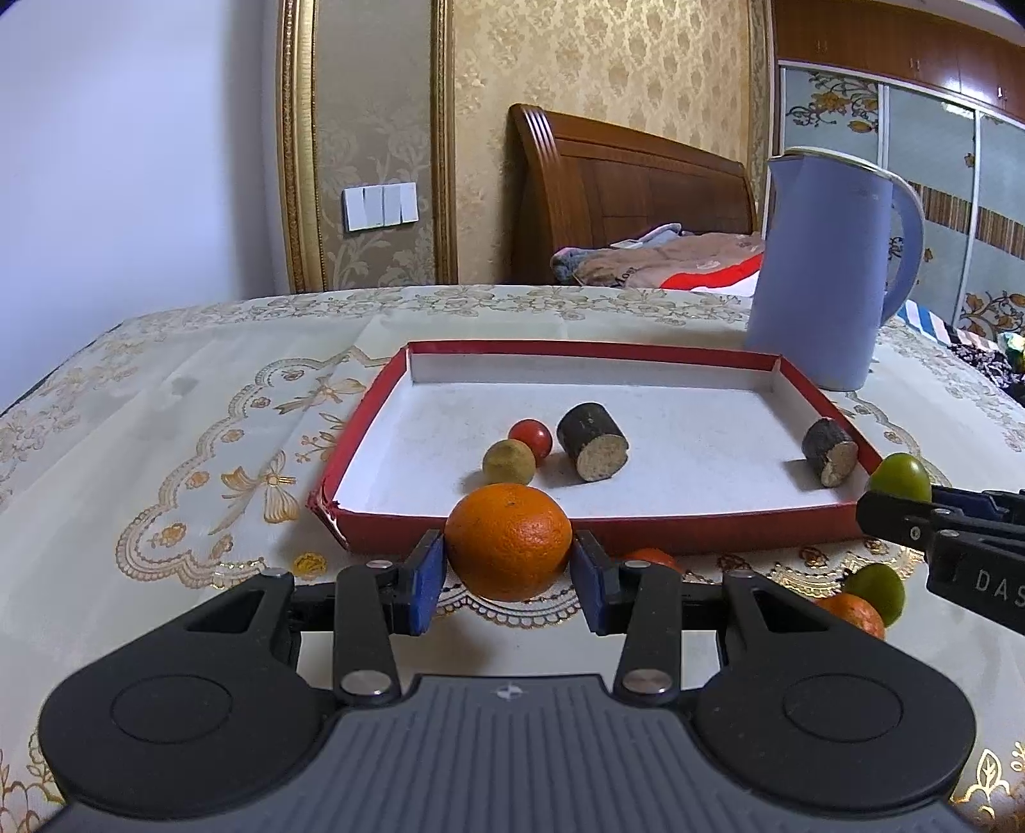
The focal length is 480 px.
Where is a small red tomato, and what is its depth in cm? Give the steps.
Pixel: (532, 432)
Edge pixels: (516, 422), (549, 452)
Size in the image = sqrt((549 - 516)**2 + (452 - 422)**2) = 45 px
True size ~ 2.6 cm
Distance = focal length * true size / size in the image = 480 * 2.6 / 45 = 27.7 cm
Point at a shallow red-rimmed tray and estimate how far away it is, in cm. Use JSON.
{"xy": [717, 475], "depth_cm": 27.9}
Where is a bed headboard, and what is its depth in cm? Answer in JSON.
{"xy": [599, 183], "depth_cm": 130.2}
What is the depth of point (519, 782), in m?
0.043
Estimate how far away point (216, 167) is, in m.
0.704
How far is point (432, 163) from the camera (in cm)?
96.1
